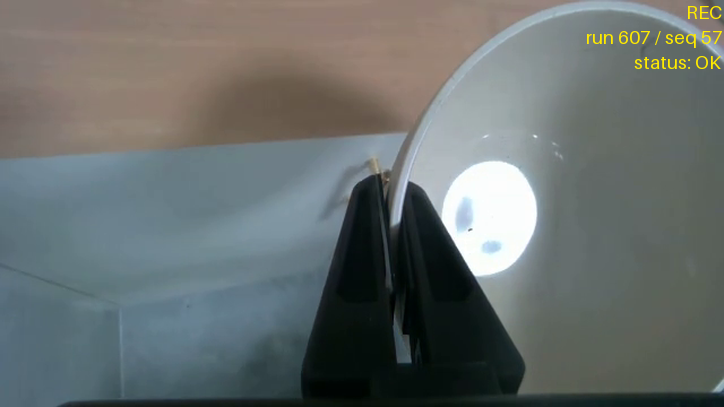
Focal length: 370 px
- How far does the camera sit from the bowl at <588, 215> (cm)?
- Around 16.3 cm.
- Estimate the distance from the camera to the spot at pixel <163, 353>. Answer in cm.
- Around 79.0 cm.
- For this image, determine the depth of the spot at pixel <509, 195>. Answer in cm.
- Around 16.5 cm.
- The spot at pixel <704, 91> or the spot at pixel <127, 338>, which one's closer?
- The spot at pixel <704, 91>.
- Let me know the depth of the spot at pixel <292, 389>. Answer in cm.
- Around 83.6 cm.
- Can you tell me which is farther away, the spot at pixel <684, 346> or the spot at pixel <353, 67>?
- The spot at pixel <353, 67>.
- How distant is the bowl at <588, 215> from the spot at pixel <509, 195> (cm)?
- Around 3.6 cm.
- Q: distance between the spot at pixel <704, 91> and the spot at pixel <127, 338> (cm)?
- Around 95.1 cm.
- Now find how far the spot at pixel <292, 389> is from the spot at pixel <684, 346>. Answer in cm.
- Around 84.0 cm.
